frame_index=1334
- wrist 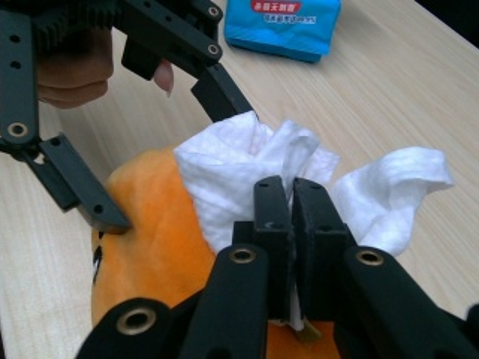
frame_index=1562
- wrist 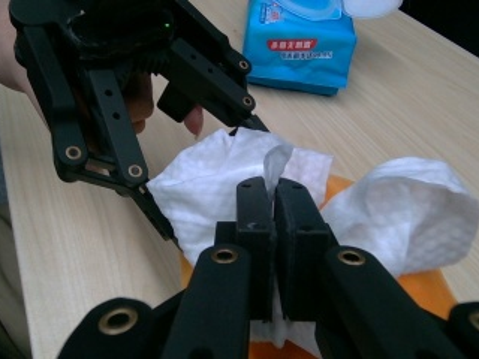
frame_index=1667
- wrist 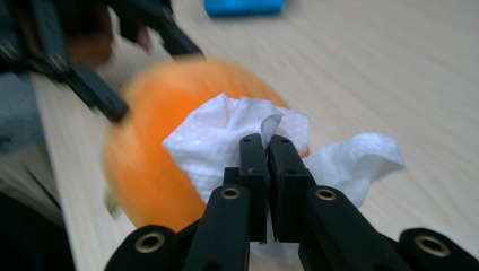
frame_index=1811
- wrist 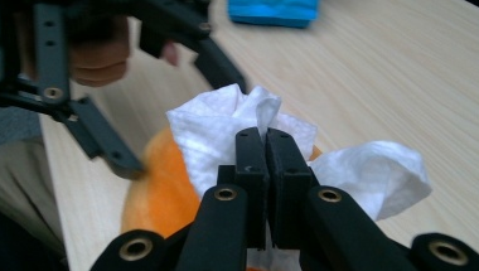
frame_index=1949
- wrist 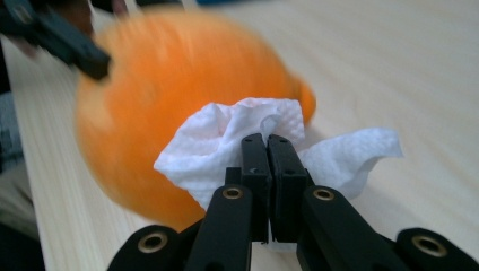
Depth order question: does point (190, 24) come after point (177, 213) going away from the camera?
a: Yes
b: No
a
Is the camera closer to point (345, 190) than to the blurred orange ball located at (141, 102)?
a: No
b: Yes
b
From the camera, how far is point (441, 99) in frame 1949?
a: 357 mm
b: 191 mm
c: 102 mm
b
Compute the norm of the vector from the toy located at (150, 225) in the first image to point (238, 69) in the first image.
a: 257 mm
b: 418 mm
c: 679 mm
a
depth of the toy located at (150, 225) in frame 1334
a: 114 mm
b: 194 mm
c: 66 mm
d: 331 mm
a
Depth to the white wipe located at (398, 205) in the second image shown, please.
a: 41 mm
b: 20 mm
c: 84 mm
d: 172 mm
c
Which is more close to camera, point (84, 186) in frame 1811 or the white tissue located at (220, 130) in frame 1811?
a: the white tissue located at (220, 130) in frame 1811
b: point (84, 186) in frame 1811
a
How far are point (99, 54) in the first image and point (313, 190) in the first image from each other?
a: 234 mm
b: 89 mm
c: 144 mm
c
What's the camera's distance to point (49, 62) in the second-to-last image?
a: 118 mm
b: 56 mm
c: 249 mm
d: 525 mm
a
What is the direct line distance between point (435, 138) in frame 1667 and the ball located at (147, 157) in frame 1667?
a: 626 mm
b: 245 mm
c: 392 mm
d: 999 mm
b
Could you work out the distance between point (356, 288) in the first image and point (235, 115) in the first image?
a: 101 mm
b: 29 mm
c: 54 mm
a
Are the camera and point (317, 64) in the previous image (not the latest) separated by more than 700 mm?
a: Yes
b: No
b
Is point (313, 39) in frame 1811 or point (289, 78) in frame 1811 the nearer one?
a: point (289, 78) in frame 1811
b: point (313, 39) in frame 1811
a
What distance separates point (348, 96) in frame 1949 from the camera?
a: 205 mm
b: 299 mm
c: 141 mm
a
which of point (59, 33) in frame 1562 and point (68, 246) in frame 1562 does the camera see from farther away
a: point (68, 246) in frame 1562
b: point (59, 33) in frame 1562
a
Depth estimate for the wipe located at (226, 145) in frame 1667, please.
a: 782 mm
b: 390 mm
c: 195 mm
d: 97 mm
d
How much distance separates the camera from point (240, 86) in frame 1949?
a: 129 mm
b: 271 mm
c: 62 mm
a
